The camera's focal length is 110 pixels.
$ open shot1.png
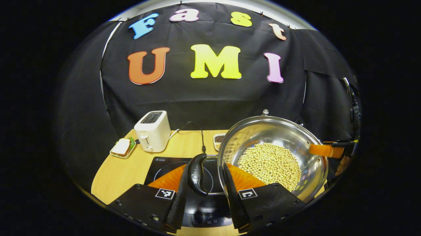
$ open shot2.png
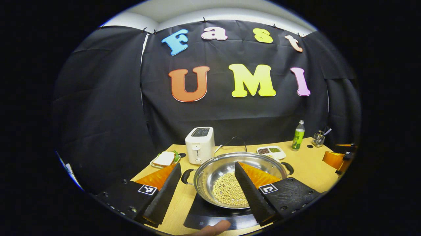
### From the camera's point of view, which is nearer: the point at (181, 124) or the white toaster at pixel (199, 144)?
white toaster at pixel (199, 144)

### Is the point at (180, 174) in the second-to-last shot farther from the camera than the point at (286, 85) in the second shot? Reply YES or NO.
NO

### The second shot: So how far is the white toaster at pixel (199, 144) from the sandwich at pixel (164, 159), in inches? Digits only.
8.4

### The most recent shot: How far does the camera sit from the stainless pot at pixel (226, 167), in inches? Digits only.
13.4

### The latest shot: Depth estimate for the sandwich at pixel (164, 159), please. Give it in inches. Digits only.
17.9

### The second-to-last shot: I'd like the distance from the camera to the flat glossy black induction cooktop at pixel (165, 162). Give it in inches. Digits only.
13.3

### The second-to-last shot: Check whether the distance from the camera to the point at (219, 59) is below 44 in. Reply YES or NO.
YES

